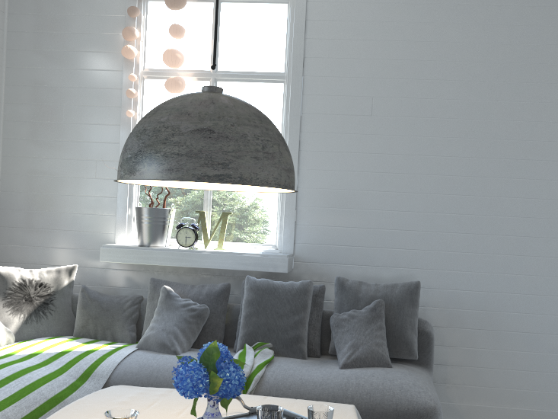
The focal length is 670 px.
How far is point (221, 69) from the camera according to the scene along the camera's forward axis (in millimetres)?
5593

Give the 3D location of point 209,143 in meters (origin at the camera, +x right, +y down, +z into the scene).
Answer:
(-0.20, -0.19, 1.99)

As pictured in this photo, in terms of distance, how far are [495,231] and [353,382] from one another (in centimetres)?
184

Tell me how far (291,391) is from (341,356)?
57 cm

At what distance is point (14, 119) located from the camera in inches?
228

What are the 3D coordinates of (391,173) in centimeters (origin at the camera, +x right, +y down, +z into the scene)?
(89, -28, 530)

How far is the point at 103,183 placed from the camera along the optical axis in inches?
222

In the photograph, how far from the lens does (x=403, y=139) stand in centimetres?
528

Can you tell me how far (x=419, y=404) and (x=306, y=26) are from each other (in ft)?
10.1

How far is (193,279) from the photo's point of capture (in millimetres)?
5518

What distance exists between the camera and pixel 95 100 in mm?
5674

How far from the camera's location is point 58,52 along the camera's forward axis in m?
5.73

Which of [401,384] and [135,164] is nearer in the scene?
[135,164]

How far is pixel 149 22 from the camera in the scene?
569 cm

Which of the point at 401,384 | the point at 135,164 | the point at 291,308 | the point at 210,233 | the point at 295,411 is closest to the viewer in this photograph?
the point at 135,164

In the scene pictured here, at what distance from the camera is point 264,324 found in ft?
15.5

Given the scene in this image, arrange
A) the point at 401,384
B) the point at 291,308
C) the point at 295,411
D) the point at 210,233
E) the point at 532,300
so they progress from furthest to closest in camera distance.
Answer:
the point at 210,233 > the point at 532,300 > the point at 291,308 > the point at 401,384 > the point at 295,411

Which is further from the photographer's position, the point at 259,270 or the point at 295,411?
the point at 259,270

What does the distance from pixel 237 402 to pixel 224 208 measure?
9.38 ft

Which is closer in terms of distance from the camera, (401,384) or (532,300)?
(401,384)

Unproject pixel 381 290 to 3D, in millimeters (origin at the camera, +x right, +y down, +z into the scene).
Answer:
(743, 591, 4869)

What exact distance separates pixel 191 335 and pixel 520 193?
8.87 ft

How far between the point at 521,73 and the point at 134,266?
344 centimetres
